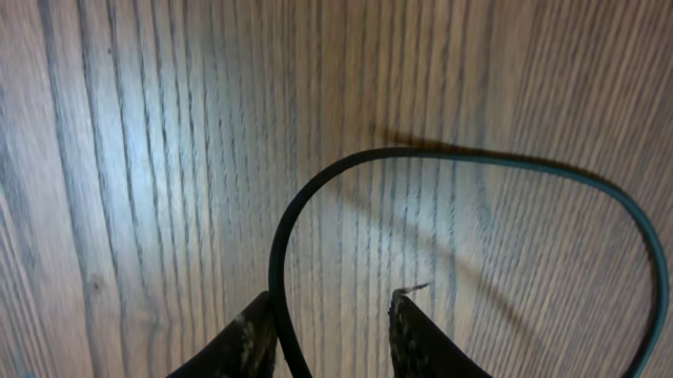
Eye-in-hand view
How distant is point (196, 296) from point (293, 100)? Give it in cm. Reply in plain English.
Approximately 10.6 centimeters.
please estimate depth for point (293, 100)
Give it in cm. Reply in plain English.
I'd say 13.3 centimeters.
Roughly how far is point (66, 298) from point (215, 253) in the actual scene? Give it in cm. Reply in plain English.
Approximately 8.2 centimeters.
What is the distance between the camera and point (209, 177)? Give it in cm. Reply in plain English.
It's about 14.5 centimeters away.
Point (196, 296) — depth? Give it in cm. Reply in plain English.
The camera is 16.5 centimeters from point (196, 296).
